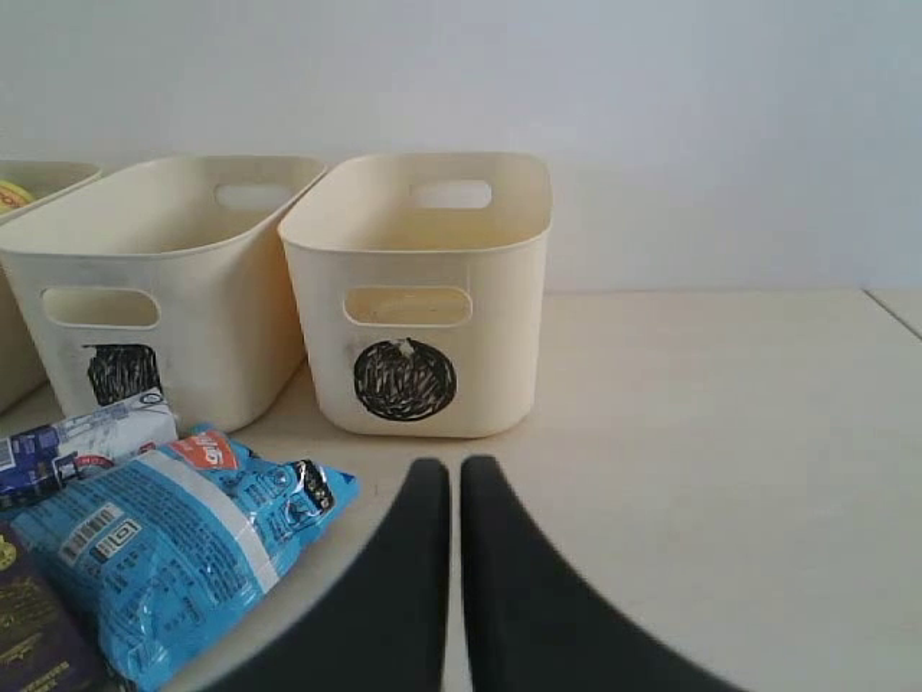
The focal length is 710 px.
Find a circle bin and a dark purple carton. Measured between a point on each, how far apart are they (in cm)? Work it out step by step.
Circle bin: pixel (392, 346), depth ~ 44.8 cm
Dark purple carton: pixel (46, 656), depth ~ 29.9 cm
Offset in the image plane ~ 17.9 cm
Depth offset = 44.8 - 29.9 = 14.9 cm
Straight-line distance = sqrt(offset in the image plane**2 + depth offset**2) = sqrt(17.9**2 + 14.9**2) = 23.3 cm
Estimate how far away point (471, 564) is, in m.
0.088
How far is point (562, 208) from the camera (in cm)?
65.6
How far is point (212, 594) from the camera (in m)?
0.327
